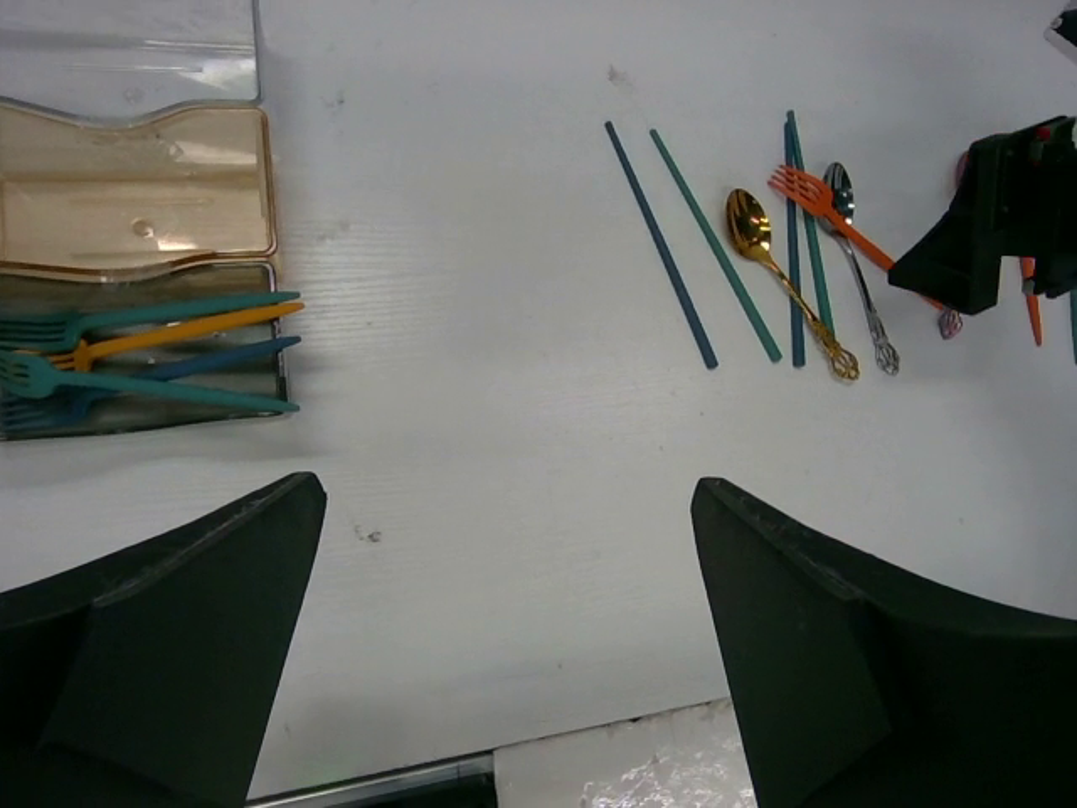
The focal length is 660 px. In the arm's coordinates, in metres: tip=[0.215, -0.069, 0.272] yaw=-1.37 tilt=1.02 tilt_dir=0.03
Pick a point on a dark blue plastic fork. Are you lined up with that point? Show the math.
Dark blue plastic fork: at (64, 408)
Where the gripper would land if lowered straight down: (407, 488)
Offset right in the picture ≈ -0.185 m
Offset up in the picture ≈ 0.042 m
Picture right, in the arm's axes = (cos(yaw), sin(yaw)) = (cos(-1.37), sin(-1.37)) = (0.199, -0.980)
Picture up, in the arm's axes = (-sin(yaw), cos(yaw)) = (0.980, 0.199)
Move = offset right × picture right + offset up × picture up = -0.185 × (0.199, -0.980) + 0.042 × (0.980, 0.199) = (0.004, 0.190) m
Goal = tip + move = (0.215, -0.069) + (0.004, 0.190) = (0.219, 0.121) m
Length of the move = √(0.004² + 0.190²) = 0.190 m
Lined up (within 0.02 m)? 0.190 ≥ 0.02, so no
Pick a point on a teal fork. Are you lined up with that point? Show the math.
Teal fork: at (27, 332)
Where the gripper would land if lowered straight down: (407, 488)
Offset right in the picture ≈ -0.206 m
Offset up in the picture ≈ 0.083 m
Picture right, in the arm's axes = (cos(yaw), sin(yaw)) = (cos(-1.37), sin(-1.37)) = (0.199, -0.980)
Picture up, in the arm's axes = (-sin(yaw), cos(yaw)) = (0.980, 0.199)
Move = offset right × picture right + offset up × picture up = -0.206 × (0.199, -0.980) + 0.083 × (0.980, 0.199) = (0.040, 0.218) m
Goal = tip + move = (0.215, -0.069) + (0.040, 0.218) = (0.255, 0.149) m
Length of the move = √(0.040² + 0.218²) = 0.222 m
Lined up (within 0.02 m)? 0.222 ≥ 0.02, so no
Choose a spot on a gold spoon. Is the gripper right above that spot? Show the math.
Gold spoon: at (746, 217)
Where the gripper would land if lowered straight down: (407, 488)
Offset right in the picture ≈ 0.225 m
Offset up in the picture ≈ 0.187 m
Picture right, in the arm's axes = (cos(yaw), sin(yaw)) = (cos(-1.37), sin(-1.37)) = (0.199, -0.980)
Picture up, in the arm's axes = (-sin(yaw), cos(yaw)) = (0.980, 0.199)
Move = offset right × picture right + offset up × picture up = 0.225 × (0.199, -0.980) + 0.187 × (0.980, 0.199) = (0.228, -0.183) m
Goal = tip + move = (0.215, -0.069) + (0.228, -0.183) = (0.443, -0.252) m
Length of the move = √(0.228² + (-0.183)²) = 0.292 m
Lined up (within 0.02 m)? 0.292 ≥ 0.02, so no
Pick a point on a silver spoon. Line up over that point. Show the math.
Silver spoon: at (835, 177)
Where the gripper would land if lowered straight down: (407, 488)
Offset right in the picture ≈ 0.299 m
Offset up in the picture ≈ 0.226 m
Picture right, in the arm's axes = (cos(yaw), sin(yaw)) = (cos(-1.37), sin(-1.37)) = (0.199, -0.980)
Picture up, in the arm's axes = (-sin(yaw), cos(yaw)) = (0.980, 0.199)
Move = offset right × picture right + offset up × picture up = 0.299 × (0.199, -0.980) + 0.226 × (0.980, 0.199) = (0.281, -0.248) m
Goal = tip + move = (0.215, -0.069) + (0.281, -0.248) = (0.496, -0.317) m
Length of the move = √(0.281² + (-0.248)²) = 0.375 m
Lined up before moving (within 0.02 m)? 0.375 ≥ 0.02, so no
